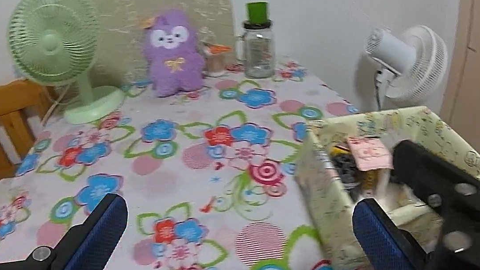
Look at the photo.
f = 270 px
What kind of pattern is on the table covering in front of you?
Colourful flowers, leaves and circles
Tell me which of the basket at (320, 199) and the green desk fan at (56, 44) sits nearer to the lens. Reply in plain English.
Of the basket at (320, 199) and the green desk fan at (56, 44), nearest the camera position is the basket.
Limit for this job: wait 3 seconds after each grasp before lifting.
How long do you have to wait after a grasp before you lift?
I have to wait 3 seconds after each grasp before lifting.
Compute the norm of the vector from the green lid at (257, 13) to the small orange-topped container at (216, 57). Reply in plain English.
In the real scene, the green lid at (257, 13) and the small orange-topped container at (216, 57) are separated by 16 centimetres, point to point.
Determine whether the purple plush toy at (174, 57) is wider than 6.2 centimetres. (yes/no)
Yes.
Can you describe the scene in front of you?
I'm looking across a table with a patterned cover, with a green fan, a purple plush toy and a glass jar with a green top towards the back. On the right is an open bin with assorted items inside, and a white fan stands behind it. Parts of my gripper show along the bottom of the view.
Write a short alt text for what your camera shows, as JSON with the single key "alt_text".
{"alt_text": "A table with a flowery cover holding a plush toy, a jar, two fans and an open storage bin, seen from between gripper fingers"}
